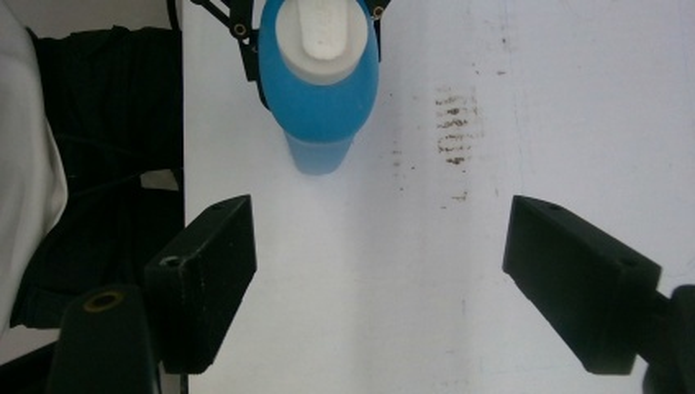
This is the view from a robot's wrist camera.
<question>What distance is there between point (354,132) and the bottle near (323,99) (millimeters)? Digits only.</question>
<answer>23</answer>
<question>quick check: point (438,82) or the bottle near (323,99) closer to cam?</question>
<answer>bottle near (323,99)</answer>
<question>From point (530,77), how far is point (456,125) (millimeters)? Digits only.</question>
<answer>86</answer>
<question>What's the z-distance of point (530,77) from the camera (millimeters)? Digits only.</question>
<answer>332</answer>
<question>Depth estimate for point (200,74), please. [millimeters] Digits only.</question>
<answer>311</answer>
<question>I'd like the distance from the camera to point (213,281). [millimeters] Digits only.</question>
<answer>76</answer>
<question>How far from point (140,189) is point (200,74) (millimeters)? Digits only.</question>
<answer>192</answer>
